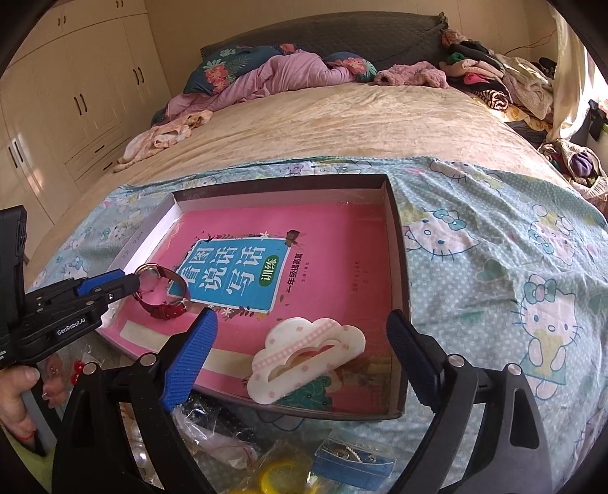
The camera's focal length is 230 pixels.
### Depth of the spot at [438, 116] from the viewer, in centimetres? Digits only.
50.1

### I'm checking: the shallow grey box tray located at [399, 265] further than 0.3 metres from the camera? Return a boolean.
false

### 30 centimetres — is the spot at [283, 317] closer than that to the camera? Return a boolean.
true

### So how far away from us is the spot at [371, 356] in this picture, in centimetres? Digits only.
14.1

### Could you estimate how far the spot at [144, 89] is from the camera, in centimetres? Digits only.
165.3

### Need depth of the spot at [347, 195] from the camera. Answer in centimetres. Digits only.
25.5

